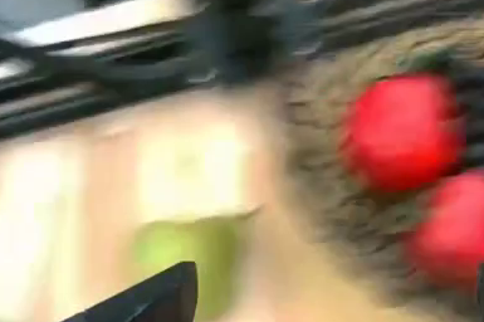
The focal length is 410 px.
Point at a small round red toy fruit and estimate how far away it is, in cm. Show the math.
Pixel: (400, 149)
Edge pixels: (388, 79), (409, 189)
Size in pixels = sqrt((409 - 388)^2 + (189 - 79)^2) = 112 px
Physical size ≈ 7.7 cm
Depth = focal length * physical size / size in pixels = 410 * 7.7 / 112 = 28.2 cm
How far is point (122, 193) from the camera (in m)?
0.36
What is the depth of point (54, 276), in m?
0.33
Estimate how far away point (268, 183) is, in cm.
34.8
